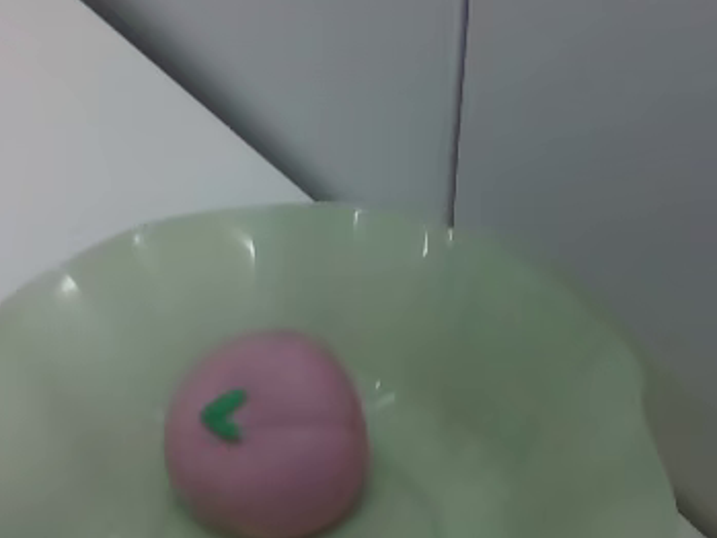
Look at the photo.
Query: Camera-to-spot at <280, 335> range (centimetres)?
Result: 39.7 cm.
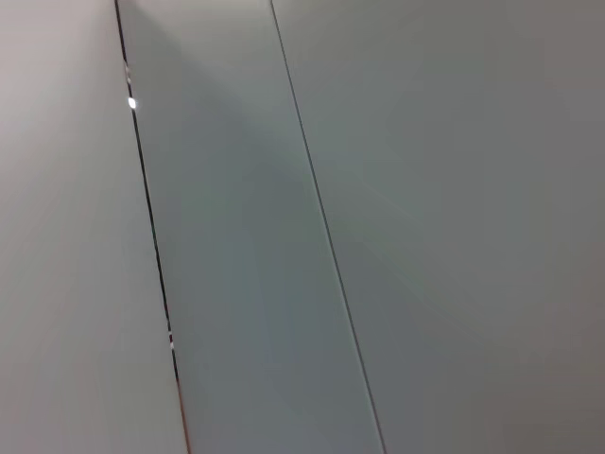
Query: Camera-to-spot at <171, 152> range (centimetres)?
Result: 83.2 cm.
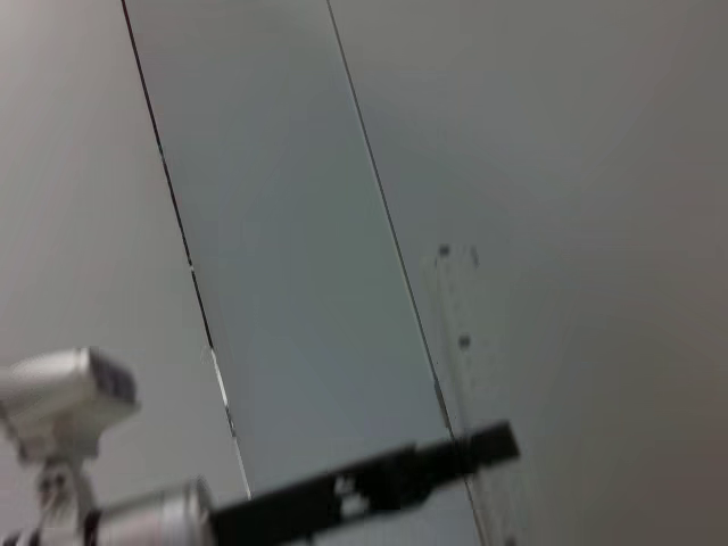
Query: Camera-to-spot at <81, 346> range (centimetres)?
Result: 80.5 cm.
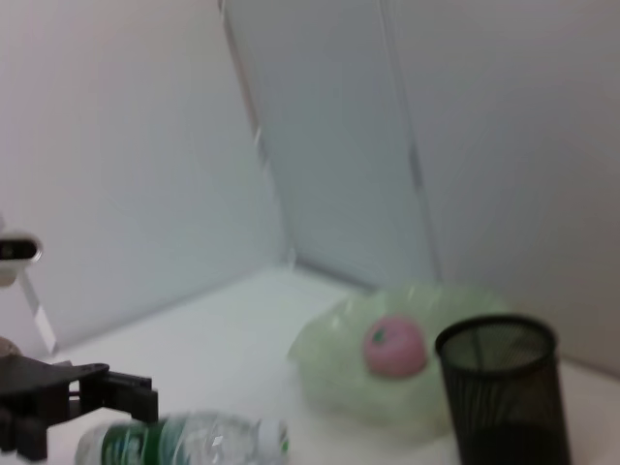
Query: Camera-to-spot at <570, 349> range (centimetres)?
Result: 54.6 cm.
